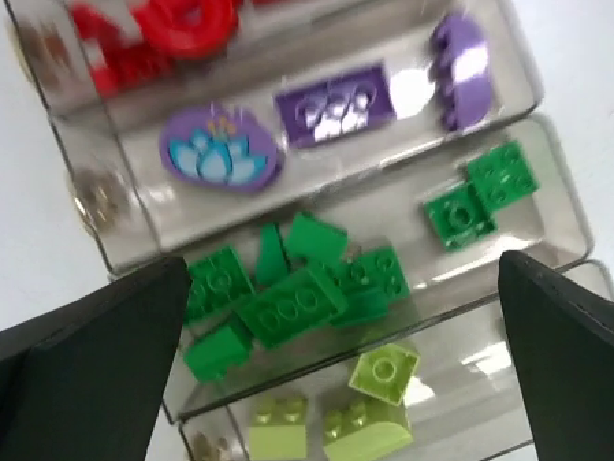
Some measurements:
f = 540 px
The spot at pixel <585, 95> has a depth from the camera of 30.7 cm.
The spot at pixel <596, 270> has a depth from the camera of 30.7 cm.
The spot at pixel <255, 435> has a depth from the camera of 30.7 cm.
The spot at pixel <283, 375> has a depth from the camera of 27.7 cm.
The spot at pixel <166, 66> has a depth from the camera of 29.5 cm.
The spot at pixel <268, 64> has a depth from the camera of 31.5 cm.
